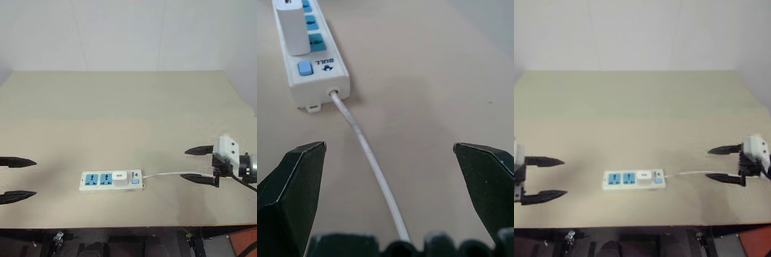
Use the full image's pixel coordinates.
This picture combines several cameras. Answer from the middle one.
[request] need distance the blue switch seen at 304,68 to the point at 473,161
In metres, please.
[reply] 0.17 metres
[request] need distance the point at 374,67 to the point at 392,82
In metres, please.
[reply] 0.04 metres
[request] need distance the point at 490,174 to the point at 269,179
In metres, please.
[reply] 0.07 metres
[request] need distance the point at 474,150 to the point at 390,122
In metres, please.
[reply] 0.14 metres
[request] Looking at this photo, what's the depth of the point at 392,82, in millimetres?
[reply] 259 millimetres
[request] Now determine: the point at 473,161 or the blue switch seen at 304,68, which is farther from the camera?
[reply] the blue switch seen at 304,68
